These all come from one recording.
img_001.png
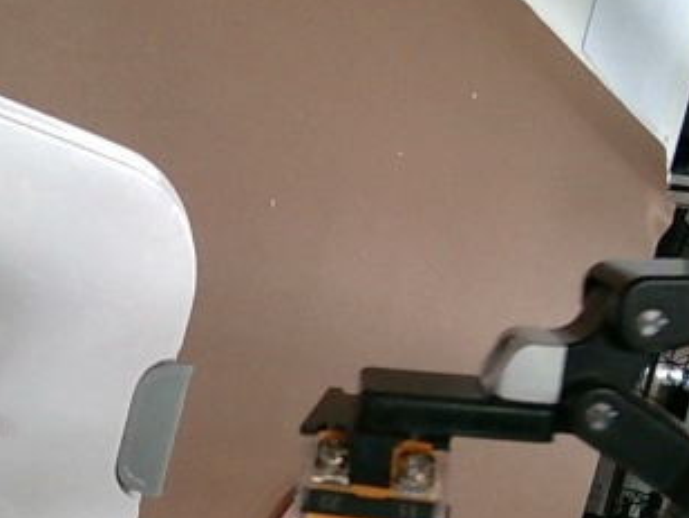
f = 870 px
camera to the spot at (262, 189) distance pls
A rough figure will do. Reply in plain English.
65cm.
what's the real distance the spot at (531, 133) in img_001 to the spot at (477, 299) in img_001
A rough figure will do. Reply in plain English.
The distance is about 19cm.
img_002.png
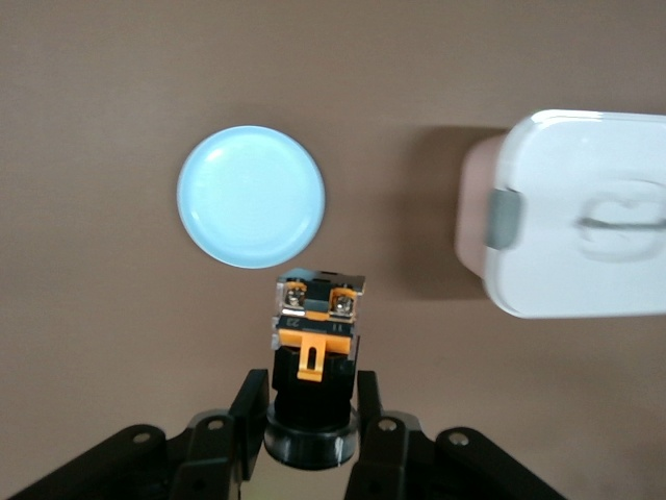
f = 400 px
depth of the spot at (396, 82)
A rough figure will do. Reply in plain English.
It's about 54cm away.
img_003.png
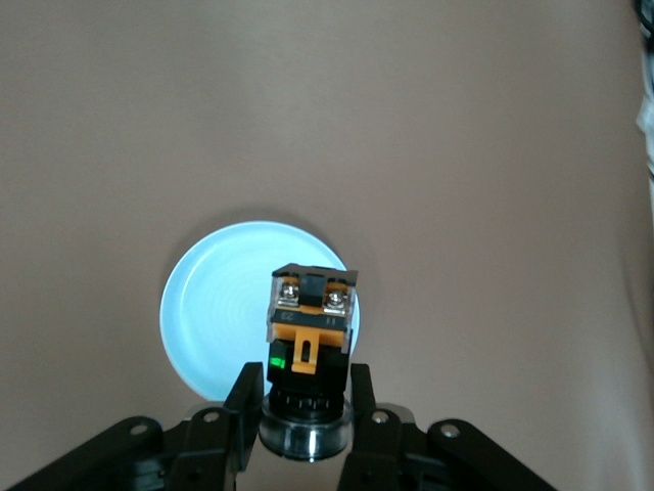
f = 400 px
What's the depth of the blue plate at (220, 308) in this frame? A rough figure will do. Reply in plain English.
About 38cm.
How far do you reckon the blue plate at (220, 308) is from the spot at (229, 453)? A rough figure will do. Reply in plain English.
About 29cm, straight-line.
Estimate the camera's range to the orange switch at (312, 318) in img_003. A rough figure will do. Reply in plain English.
Its depth is about 14cm.
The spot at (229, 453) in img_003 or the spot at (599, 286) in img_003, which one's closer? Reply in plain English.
Closer: the spot at (229, 453) in img_003
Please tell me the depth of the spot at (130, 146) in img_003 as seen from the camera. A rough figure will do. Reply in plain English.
36cm.
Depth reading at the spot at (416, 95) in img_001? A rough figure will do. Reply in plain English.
I'd say 79cm.
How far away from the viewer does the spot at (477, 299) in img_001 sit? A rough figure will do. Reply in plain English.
The depth is 94cm.
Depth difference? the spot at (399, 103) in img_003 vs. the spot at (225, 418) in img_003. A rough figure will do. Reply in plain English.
That's about 26cm.
